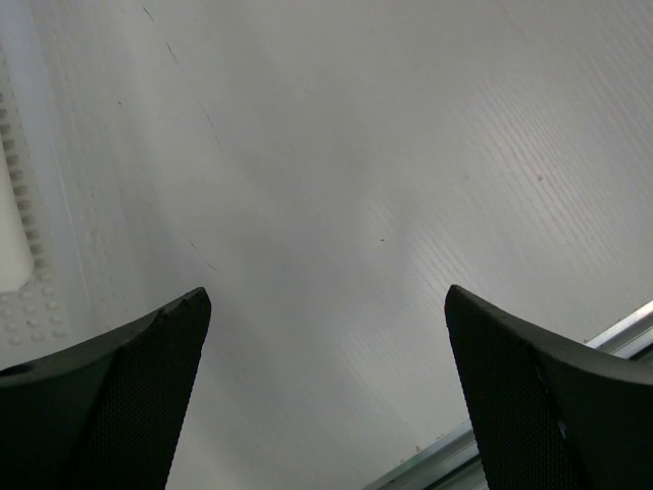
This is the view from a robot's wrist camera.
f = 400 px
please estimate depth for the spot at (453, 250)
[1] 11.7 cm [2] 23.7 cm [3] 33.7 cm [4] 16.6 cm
[2] 23.7 cm

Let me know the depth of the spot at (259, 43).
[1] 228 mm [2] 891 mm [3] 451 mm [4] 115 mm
[1] 228 mm

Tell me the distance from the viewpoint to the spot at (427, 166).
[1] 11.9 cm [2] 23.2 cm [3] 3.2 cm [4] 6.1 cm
[2] 23.2 cm

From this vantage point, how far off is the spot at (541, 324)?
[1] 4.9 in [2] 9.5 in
[2] 9.5 in

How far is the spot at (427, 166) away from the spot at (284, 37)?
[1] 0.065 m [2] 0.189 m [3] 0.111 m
[3] 0.111 m

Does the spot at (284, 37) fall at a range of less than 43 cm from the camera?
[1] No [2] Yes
[2] Yes

